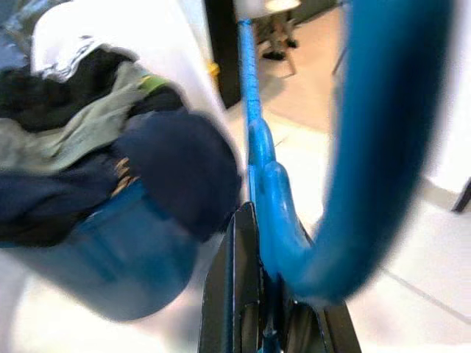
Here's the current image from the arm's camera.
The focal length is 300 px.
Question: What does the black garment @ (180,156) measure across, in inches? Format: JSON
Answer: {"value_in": 3.7}

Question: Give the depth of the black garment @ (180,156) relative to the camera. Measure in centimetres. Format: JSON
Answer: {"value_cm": 28.9}

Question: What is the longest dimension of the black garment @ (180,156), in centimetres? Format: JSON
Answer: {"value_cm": 14.0}

